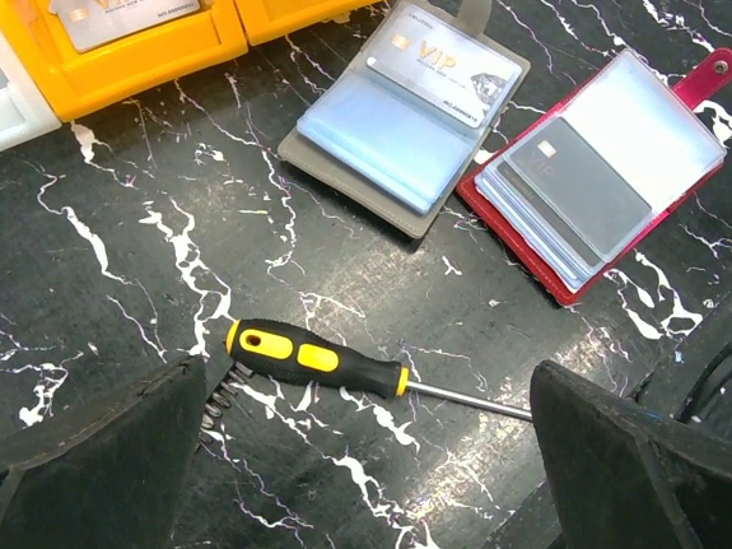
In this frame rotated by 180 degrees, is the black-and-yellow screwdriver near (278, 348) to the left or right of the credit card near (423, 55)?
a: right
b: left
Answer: a
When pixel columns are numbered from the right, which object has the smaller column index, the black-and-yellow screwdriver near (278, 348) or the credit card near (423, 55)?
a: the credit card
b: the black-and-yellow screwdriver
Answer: a
